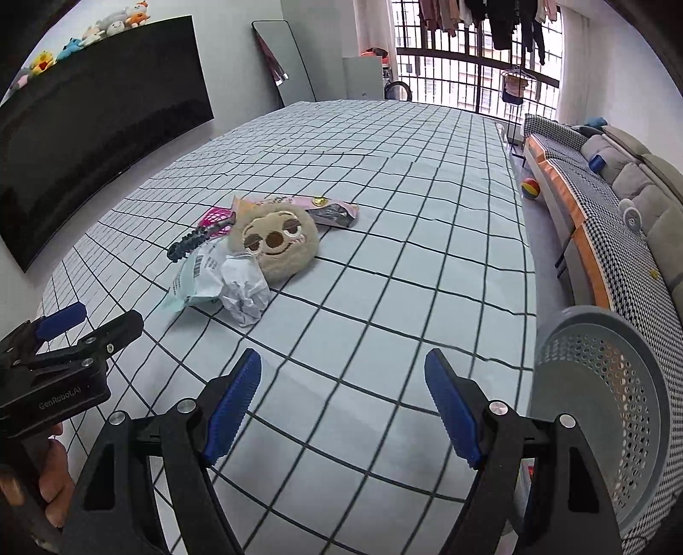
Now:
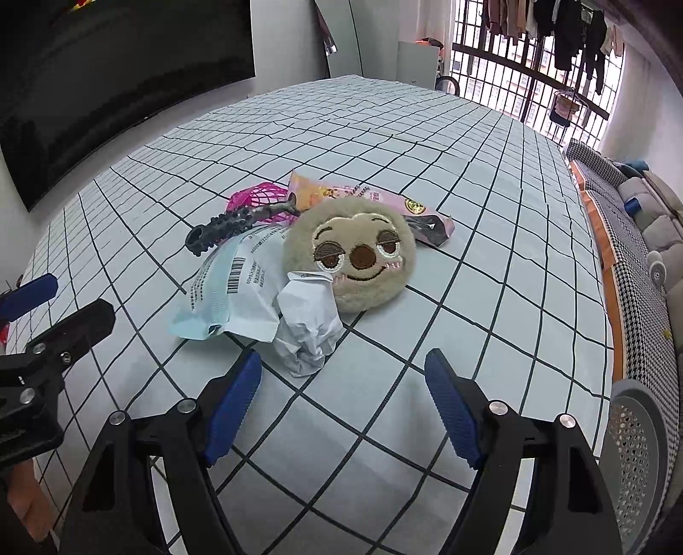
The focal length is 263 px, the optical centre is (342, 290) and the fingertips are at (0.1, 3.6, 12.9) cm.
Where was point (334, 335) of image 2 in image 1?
[261, 292]
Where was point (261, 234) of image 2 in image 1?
[214, 241]
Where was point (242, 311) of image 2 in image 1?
[202, 285]
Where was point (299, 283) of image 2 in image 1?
[232, 260]
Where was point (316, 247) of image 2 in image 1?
[244, 239]
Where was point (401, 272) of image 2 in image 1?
[305, 245]
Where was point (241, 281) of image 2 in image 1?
[201, 268]
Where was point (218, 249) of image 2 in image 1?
[188, 256]
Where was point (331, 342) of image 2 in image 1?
[261, 298]
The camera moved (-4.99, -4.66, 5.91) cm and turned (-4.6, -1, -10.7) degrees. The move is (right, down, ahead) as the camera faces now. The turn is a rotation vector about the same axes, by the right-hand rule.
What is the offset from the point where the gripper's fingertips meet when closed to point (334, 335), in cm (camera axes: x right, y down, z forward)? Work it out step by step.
Same point in image 1: (261, 292)
Lens distortion: small
Corrected for the turn = (261, 292) rotated by (4.6, 1, 10.7) degrees = (269, 256)
Shift in y = 256 - 335 = -79 px
Pixels from centre = 256 - 290 = -34 px
Depth = (focal length * move down - pixels from centre * move ahead) / shift = (263 * (-4.66) - (-34) * 5.91) / (-79) = (-1225.58 - (-200.94)) / (-79) = -1024.64 / (-79) = 13.0 cm
Right of the camera = (x - centre x) * depth / focal length = (334 - 342) * 13.0 / 263 = -0.4 cm
Down from the camera = (y - centre y) * depth / focal length = (335 - 290) * 13.0 / 263 = 2.2 cm
Offset = (right, down, depth) - fingertips = (-0.4, 2.2, 13.0) - (0.1, 3.6, 12.9) = (-0.5, -1.4, 0.1) cm
Between the fingers? maybe
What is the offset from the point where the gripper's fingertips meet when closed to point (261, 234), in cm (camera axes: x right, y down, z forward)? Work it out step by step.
Same point in image 1: (214, 241)
Lens distortion: too large to triangulate
Depth by eye ≈ 14.4 cm
Right of the camera ≈ -4.7 cm
Down from the camera ≈ -3.2 cm
Offset = (right, down, depth) - fingertips = (-4.7, -3.2, 14.4) - (0.1, 3.6, 12.9) = (-4.8, -6.8, 1.5) cm
Between the fingers? no
